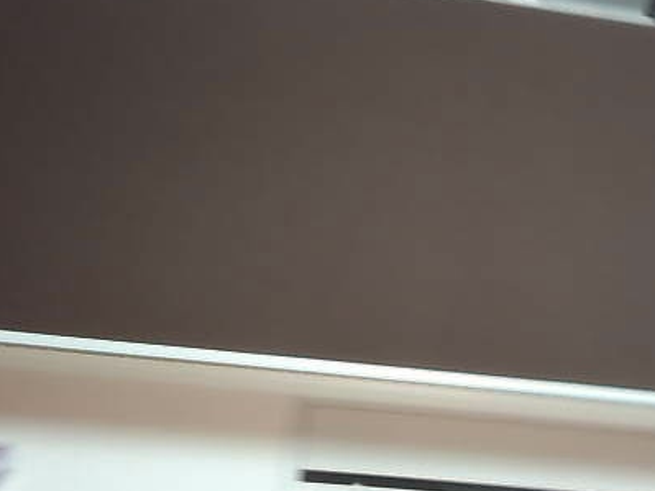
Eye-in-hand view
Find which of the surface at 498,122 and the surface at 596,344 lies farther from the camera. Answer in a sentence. Seen from the camera, of the surface at 498,122 and the surface at 596,344 the further one is the surface at 596,344.
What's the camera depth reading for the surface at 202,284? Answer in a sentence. From the lens, the surface at 202,284 is about 61.2 centimeters away.
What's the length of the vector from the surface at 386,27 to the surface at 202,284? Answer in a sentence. As the crow flies, the surface at 386,27 to the surface at 202,284 is 24.9 centimeters.
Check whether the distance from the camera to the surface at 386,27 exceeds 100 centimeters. No
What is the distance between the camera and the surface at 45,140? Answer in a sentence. Seen from the camera, the surface at 45,140 lies at a depth of 56.3 centimeters.
